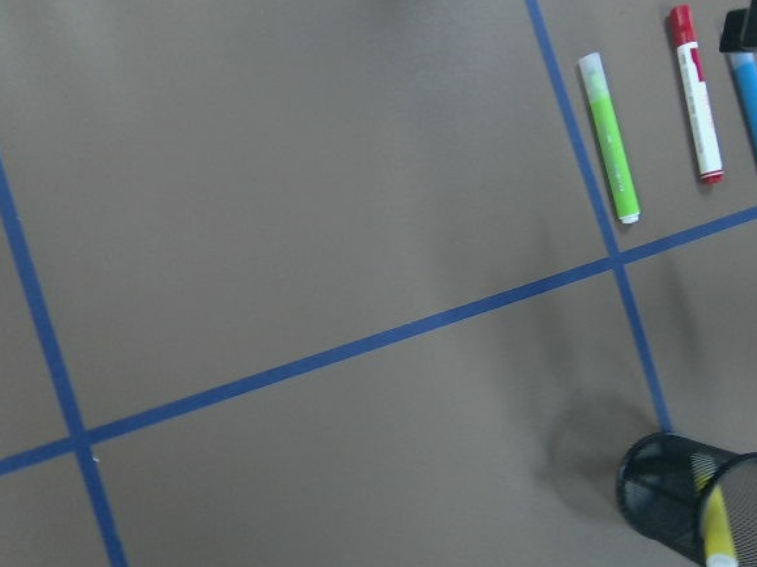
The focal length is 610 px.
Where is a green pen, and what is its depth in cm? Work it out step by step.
Position in the image: (625, 200)
Edges: (589, 55), (631, 222)
Size in the image = √((631 − 589)² + (222 − 55)²) = 172 px
Physical size ≈ 13.5 cm
Depth = focal length × physical size ÷ size in the image = 610 × 13.5 ÷ 172 = 47.9 cm
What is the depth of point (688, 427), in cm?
48.0
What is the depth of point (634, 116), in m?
0.485
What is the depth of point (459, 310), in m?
0.446
